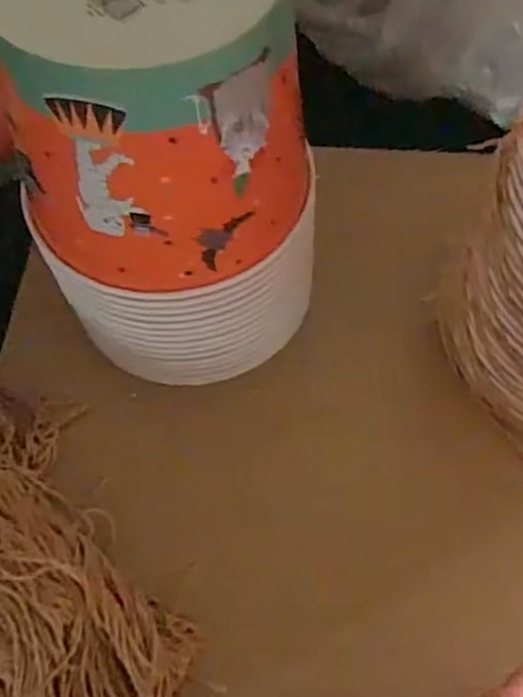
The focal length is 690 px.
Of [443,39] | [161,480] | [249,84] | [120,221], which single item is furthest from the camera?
[443,39]

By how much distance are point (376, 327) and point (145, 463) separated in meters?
0.217

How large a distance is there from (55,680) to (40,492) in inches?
3.90

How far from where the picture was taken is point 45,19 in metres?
0.269

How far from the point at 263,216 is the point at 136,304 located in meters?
0.090

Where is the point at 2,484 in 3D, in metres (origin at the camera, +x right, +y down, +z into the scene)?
(-0.143, 0.075, 0.391)

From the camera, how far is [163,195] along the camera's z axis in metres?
0.305

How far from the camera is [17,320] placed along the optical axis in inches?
18.90

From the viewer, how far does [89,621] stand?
363 millimetres

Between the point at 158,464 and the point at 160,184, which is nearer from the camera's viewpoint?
the point at 160,184

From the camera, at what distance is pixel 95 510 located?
16.29 inches

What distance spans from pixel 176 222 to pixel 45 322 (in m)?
0.201

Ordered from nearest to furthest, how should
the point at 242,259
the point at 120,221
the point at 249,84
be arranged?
the point at 249,84
the point at 120,221
the point at 242,259

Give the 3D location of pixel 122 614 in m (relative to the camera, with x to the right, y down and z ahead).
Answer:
(-0.072, 0.137, 0.367)

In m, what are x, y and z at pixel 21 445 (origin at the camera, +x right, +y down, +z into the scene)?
(-0.144, 0.058, 0.424)

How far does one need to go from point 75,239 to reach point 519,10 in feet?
1.215

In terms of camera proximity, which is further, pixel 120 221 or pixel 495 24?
pixel 495 24

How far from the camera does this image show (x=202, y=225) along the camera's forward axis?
0.327 metres

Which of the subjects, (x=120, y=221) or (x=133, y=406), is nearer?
(x=120, y=221)

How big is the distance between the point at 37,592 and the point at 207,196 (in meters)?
0.216

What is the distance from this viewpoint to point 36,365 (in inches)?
18.51

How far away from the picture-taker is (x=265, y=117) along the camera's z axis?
30.0 cm

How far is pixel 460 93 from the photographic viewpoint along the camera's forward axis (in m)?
0.524
